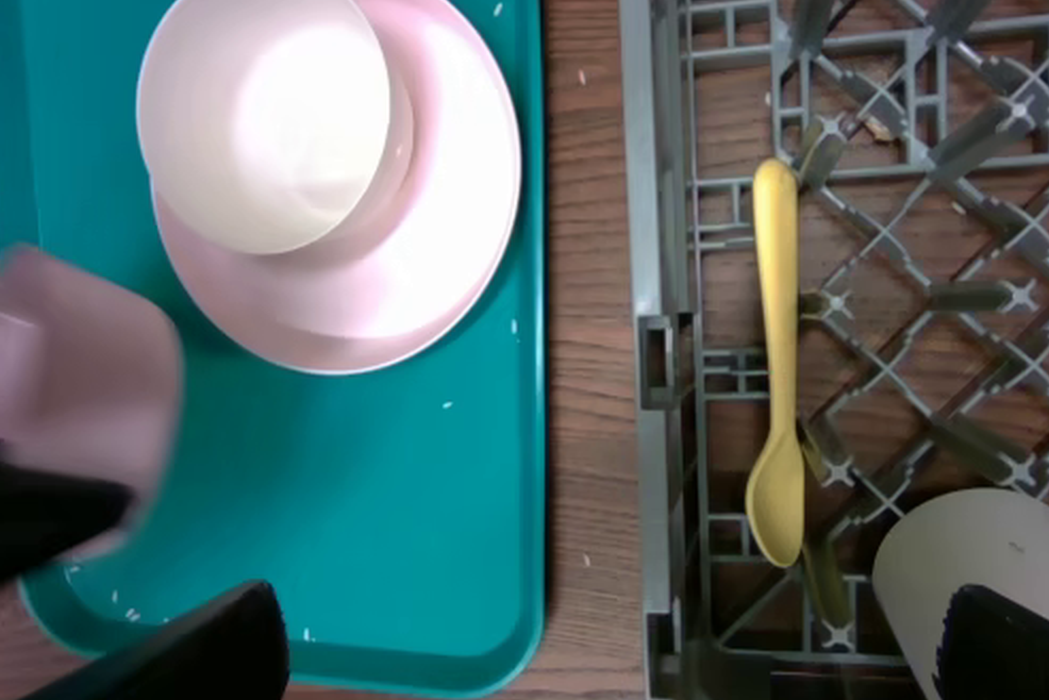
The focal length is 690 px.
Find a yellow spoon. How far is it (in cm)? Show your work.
Pixel: (775, 494)
Edge pixels: (774, 160), (774, 564)
Apparent size = 564 - 160 = 404 px
Real size ≈ 14.7 cm
Distance = focal length · real size / apparent size = 690 · 14.7 / 404 = 25.1 cm
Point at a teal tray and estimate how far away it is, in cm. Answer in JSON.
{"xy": [354, 490], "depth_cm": 34.8}
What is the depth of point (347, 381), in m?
0.343
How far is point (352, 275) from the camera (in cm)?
33.4
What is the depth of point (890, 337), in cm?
29.0
